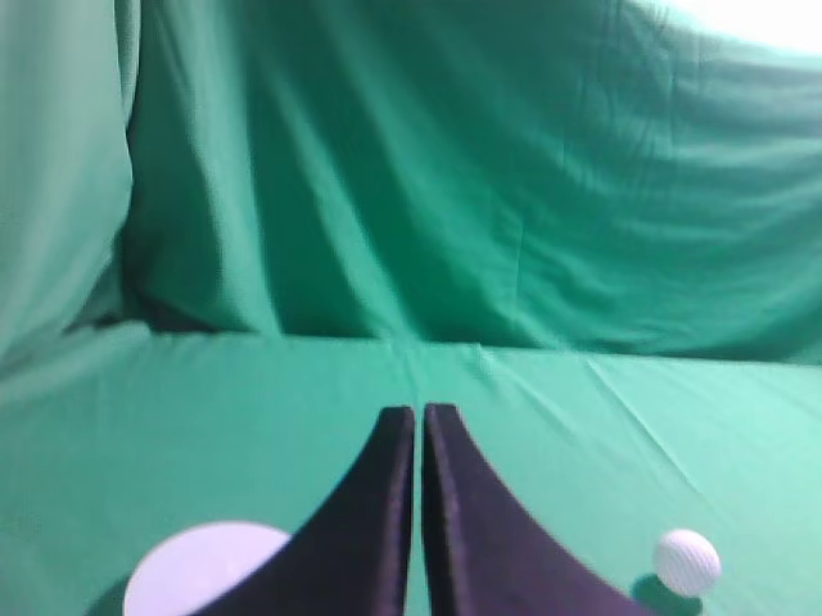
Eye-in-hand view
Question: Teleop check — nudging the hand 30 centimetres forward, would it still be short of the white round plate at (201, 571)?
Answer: no

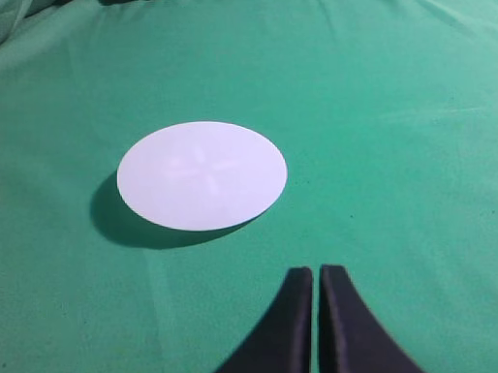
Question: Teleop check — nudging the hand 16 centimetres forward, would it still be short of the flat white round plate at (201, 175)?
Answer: yes

